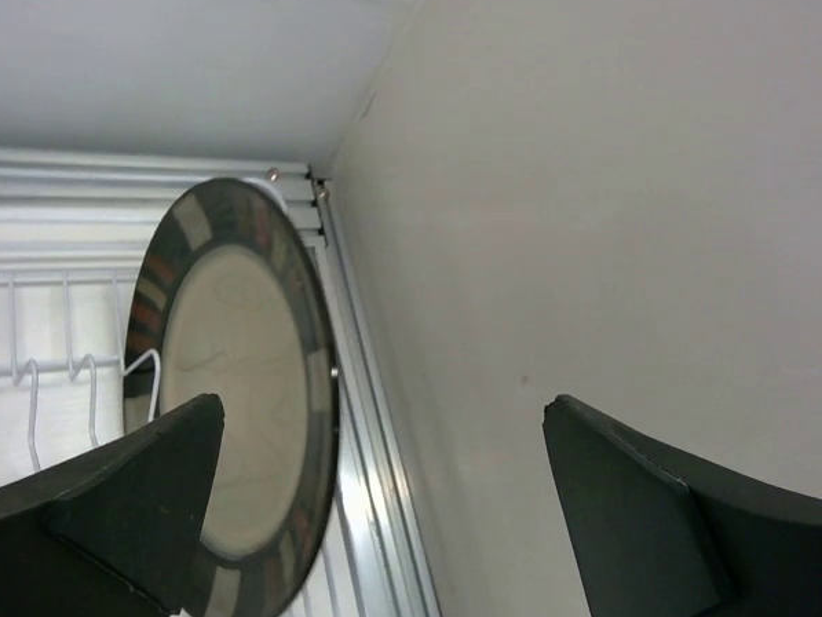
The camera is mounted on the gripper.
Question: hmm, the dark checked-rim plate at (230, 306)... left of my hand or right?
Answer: left

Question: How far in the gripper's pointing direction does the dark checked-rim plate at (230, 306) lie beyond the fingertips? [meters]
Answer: 0.110 meters

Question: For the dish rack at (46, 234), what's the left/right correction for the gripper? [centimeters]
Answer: 24.1 centimeters to the left

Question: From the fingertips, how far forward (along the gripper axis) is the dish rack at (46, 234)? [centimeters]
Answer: 22.2 centimeters

